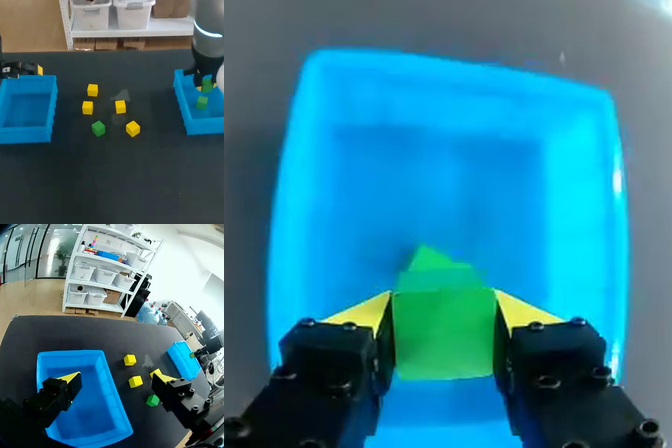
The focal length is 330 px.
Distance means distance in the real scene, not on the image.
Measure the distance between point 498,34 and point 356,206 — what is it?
0.174m

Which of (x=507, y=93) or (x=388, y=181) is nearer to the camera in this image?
(x=507, y=93)

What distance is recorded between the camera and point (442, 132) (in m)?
0.206

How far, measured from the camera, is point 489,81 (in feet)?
0.491

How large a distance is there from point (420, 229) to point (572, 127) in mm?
115

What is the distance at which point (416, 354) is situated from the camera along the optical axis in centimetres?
10.7

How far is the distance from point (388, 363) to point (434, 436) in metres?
0.134

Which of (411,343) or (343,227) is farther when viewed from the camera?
(343,227)

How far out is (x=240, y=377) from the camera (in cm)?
17.4

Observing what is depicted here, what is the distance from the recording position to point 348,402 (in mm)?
68

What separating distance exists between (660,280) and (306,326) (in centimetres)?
26.8

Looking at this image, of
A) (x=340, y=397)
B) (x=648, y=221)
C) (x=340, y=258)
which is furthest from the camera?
(x=648, y=221)

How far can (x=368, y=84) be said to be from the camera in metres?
0.152

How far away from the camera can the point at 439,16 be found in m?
0.221

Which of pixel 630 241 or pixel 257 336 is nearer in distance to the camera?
pixel 257 336

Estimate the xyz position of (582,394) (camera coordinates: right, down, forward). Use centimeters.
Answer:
(3.3, 4.4, 6.9)

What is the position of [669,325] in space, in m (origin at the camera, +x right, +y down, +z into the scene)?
(0.198, 0.100, 0.238)

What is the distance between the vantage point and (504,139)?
0.698 ft

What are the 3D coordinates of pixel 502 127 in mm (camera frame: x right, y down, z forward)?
(35, -61, 201)

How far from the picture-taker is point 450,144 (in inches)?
8.13

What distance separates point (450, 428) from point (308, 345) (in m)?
0.162

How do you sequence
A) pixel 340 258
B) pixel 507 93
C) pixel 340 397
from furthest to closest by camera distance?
pixel 340 258, pixel 507 93, pixel 340 397

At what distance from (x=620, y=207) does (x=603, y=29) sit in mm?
208
